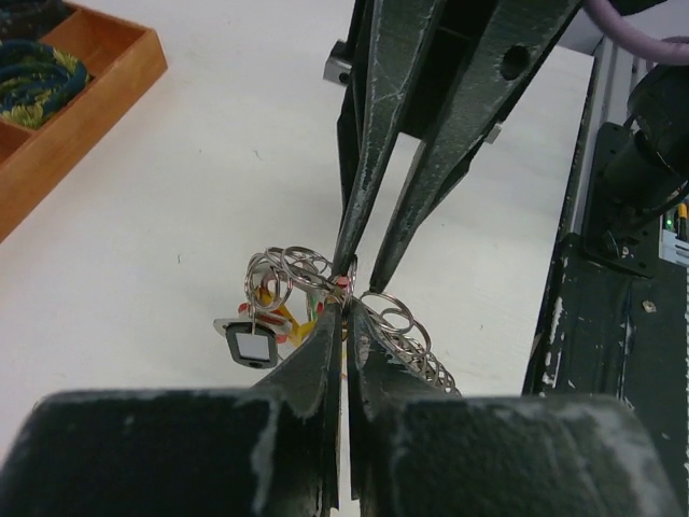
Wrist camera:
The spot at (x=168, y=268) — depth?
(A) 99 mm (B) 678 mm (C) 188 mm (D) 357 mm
D
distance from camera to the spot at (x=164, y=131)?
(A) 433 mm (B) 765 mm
A
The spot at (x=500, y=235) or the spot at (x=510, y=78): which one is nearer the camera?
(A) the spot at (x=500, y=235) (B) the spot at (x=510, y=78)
B
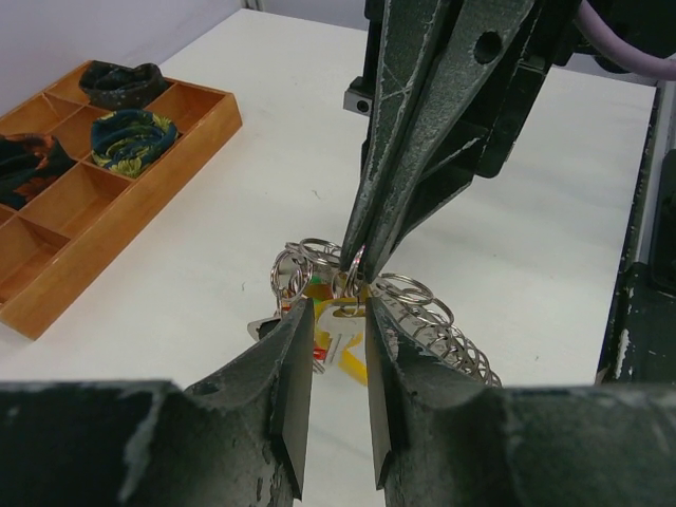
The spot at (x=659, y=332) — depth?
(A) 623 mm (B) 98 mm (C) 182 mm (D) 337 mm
D
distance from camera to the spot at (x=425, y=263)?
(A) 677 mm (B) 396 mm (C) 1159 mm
B
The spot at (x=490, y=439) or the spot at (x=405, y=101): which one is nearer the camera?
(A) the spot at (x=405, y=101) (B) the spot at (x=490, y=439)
B
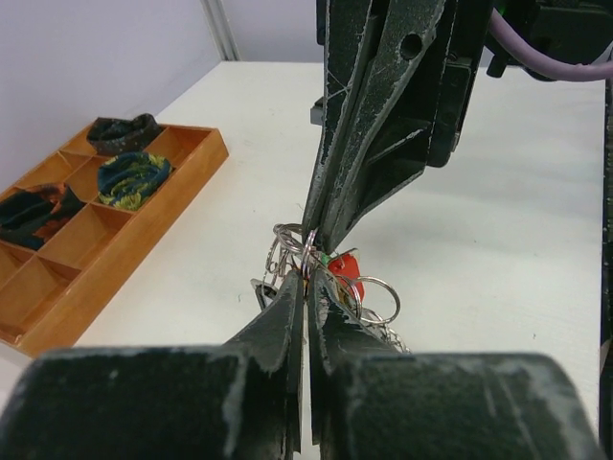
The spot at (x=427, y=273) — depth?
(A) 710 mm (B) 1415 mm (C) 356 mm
C
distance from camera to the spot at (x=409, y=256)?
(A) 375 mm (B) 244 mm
A
